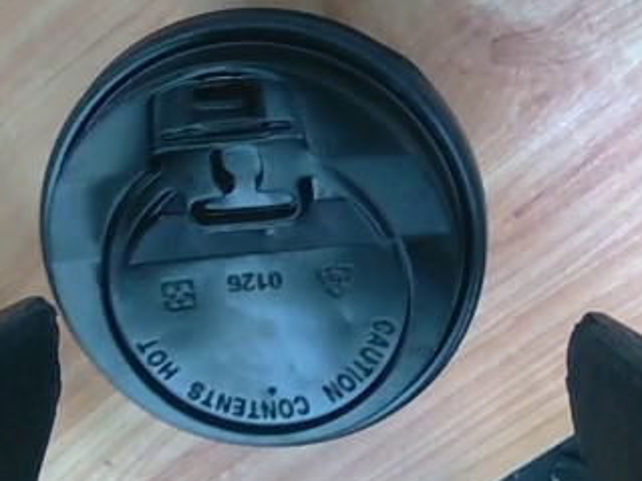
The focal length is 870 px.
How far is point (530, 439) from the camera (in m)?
0.28
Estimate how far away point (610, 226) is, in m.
0.26
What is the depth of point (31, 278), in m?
0.28
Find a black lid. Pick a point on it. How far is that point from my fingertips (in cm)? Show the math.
Where the fingertips would meet: pixel (310, 319), depth ≈ 14.9 cm
Black lid: pixel (262, 210), depth ≈ 16.4 cm
Forward = object depth − fingertip depth = 16.4 − 14.9 = 1.5 cm
Right of the fingertips ≈ -1.0 cm
Down from the fingertips ≈ -1.9 cm
Distance = √(forward² + right² + down²) = √(1.5² + (-1.0)² + (-1.9)²) = 2.6 cm
